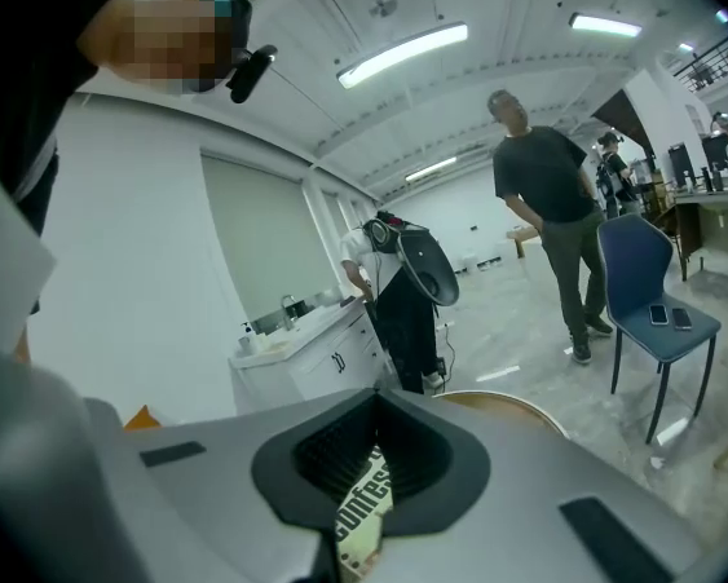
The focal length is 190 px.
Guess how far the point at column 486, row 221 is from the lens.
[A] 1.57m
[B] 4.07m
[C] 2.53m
[B]
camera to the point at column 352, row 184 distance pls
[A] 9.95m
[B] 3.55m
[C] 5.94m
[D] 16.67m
[B]
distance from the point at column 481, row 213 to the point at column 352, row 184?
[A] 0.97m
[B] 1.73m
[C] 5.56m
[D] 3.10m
[D]
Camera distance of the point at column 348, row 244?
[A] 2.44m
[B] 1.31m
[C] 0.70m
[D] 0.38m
[B]
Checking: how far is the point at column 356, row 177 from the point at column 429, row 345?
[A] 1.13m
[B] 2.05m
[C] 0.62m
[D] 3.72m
[D]
